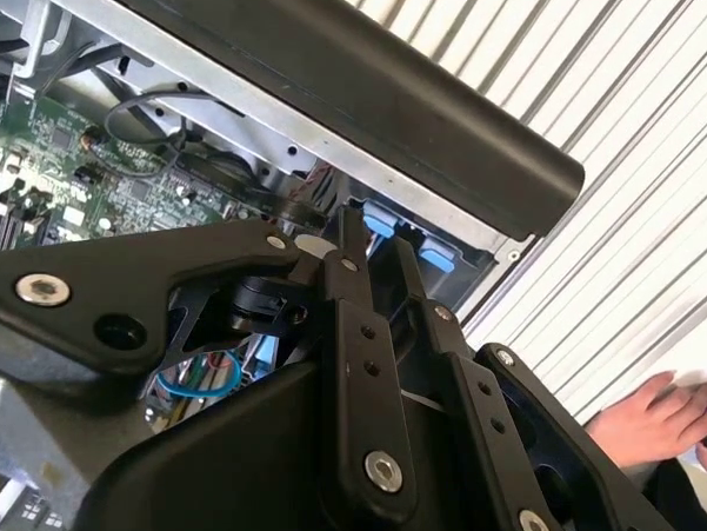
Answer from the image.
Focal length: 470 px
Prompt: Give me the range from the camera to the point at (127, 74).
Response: 22.7 cm.

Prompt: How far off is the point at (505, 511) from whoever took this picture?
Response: 6.8 cm.

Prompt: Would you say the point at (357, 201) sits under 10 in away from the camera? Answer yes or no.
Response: Yes.

